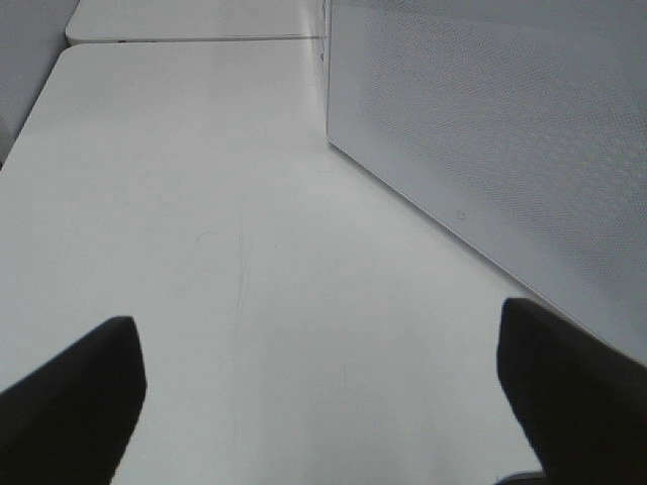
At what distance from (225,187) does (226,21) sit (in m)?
0.346

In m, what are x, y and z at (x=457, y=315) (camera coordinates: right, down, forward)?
(0.110, 0.078, 0.407)

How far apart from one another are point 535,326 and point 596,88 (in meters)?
0.245

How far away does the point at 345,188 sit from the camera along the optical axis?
0.504 m

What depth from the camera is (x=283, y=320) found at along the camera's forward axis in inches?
15.81

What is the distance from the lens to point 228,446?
1.107 feet

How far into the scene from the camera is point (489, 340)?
393 mm

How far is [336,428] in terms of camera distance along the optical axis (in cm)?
34.6

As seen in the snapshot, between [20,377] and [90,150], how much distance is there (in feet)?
0.845

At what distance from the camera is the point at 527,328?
4.18 inches

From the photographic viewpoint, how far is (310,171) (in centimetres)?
52.0

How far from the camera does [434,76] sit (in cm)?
38.5

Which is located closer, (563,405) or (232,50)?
(563,405)

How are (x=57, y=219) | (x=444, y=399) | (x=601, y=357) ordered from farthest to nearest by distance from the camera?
(x=57, y=219), (x=444, y=399), (x=601, y=357)

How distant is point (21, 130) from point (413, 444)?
1.702 ft

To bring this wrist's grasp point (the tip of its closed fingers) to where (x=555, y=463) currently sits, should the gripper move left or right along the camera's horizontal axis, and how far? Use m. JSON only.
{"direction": "right", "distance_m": 0.046}

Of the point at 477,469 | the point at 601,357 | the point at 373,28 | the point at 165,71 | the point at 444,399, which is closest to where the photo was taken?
the point at 601,357

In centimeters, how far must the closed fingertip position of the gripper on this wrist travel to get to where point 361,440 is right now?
25.1

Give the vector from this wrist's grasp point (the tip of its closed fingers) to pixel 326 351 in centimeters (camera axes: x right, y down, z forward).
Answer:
(0.3, 6.9, 26.4)

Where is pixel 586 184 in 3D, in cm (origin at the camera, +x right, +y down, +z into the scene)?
(17.3, -2.4, 32.9)

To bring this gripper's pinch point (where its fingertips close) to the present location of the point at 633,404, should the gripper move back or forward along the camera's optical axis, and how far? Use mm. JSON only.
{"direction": "back", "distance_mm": 46}

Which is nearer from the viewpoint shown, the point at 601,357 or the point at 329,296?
the point at 601,357

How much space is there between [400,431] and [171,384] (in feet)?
0.548

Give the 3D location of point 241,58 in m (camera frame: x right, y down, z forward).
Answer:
(-0.107, -0.216, 0.665)

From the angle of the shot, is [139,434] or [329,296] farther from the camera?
[329,296]

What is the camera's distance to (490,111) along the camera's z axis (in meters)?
0.360

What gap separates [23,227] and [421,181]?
0.369m
